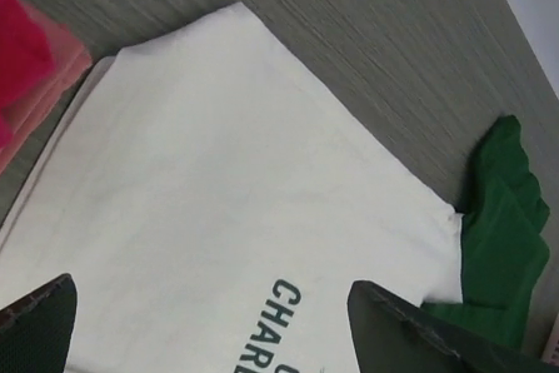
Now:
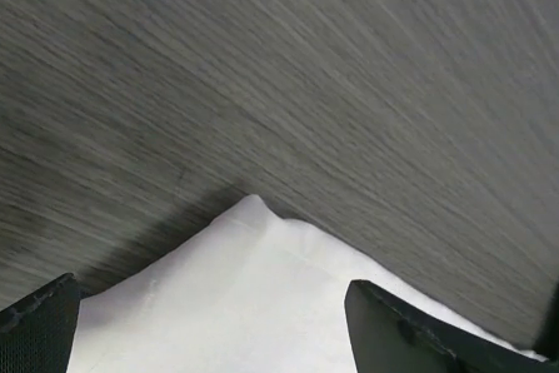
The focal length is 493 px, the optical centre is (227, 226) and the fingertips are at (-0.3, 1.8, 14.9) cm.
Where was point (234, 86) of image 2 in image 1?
out of view
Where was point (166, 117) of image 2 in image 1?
out of view
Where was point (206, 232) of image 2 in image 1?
[207, 25]
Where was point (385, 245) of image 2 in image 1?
[331, 78]
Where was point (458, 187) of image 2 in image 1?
[381, 48]
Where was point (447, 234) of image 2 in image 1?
[376, 84]
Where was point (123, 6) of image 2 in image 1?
out of view
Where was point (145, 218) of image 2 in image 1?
[168, 4]
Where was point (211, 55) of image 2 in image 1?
out of view
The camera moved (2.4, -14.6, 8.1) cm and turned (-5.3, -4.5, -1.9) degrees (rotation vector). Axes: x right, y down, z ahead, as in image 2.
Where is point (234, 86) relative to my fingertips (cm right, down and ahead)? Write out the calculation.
Same point in image 1: out of view, so can't triangulate
Depth ≈ 18.6 cm
Right of the camera = (x − centre x) × depth ÷ focal length = (234 − 227) × 18.6 ÷ 493 = 0.3 cm
Down from the camera = (y − centre y) × depth ÷ focal length = (86 − 226) × 18.6 ÷ 493 = -5.3 cm
Offset = (right, down, depth) − fingertips = (0.3, -5.3, 18.6) − (-0.3, 1.8, 14.9) = (0.6, -7.1, 3.7) cm
Would the fingertips close on that exact spot? no
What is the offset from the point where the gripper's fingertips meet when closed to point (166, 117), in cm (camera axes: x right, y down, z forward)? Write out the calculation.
Same point in image 1: out of view, so can't triangulate
Depth ≈ 17.6 cm
Right of the camera = (x − centre x) × depth ÷ focal length = (166 − 227) × 17.6 ÷ 493 = -2.2 cm
Down from the camera = (y − centre y) × depth ÷ focal length = (117 − 226) × 17.6 ÷ 493 = -3.9 cm
Offset = (right, down, depth) − fingertips = (-2.2, -3.9, 17.6) − (-0.3, 1.8, 14.9) = (-1.9, -5.7, 2.7) cm
Would the fingertips close on that exact spot? no
